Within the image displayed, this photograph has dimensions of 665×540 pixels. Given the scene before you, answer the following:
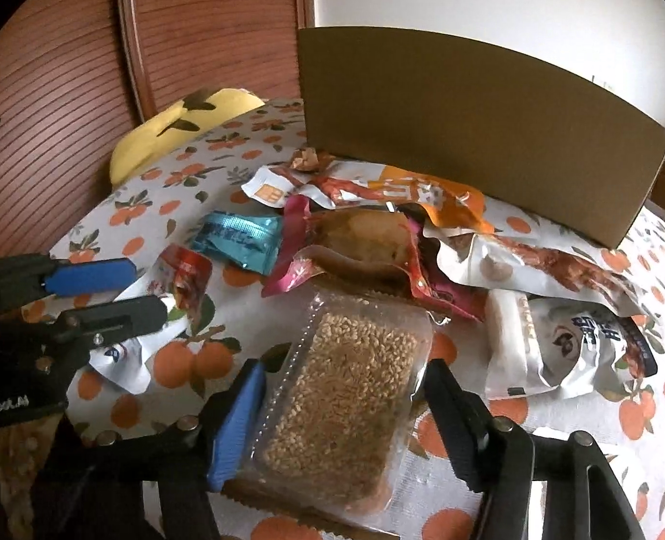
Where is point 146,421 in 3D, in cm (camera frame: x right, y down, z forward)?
(-8.6, 6.7, 10.3)

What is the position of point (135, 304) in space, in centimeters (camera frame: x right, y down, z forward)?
(-8.7, 1.4, 10.9)

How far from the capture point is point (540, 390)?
0.318 ft

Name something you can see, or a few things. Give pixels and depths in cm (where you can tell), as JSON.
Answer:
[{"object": "cardboard box", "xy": [478, 123], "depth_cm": 17.8}, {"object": "wooden headboard", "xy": [62, 65]}, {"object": "dark label", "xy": [575, 350], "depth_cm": 10.2}]

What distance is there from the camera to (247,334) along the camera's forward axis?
0.449 feet

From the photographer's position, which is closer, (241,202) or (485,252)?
(485,252)

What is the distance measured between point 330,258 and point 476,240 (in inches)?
3.17

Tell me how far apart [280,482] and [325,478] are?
15 millimetres

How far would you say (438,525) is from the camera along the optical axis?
7.3cm

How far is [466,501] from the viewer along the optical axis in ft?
0.259

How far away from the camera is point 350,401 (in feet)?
0.311

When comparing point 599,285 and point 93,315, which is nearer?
point 93,315

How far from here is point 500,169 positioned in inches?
7.64

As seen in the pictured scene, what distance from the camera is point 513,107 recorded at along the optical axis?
0.155 m

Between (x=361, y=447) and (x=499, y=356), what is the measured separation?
72 mm

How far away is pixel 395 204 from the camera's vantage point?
0.587 ft

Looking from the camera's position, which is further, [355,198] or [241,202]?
[241,202]
